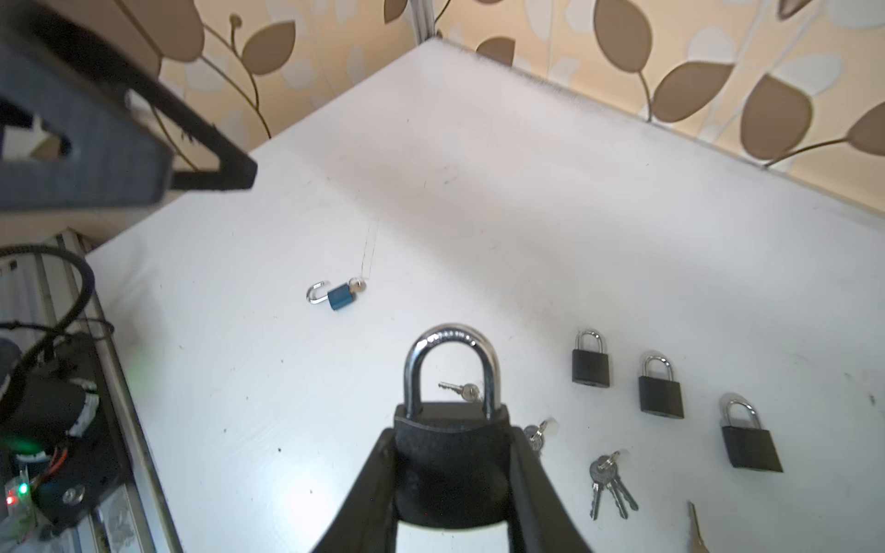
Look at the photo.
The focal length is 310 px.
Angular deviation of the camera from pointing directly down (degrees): 32 degrees
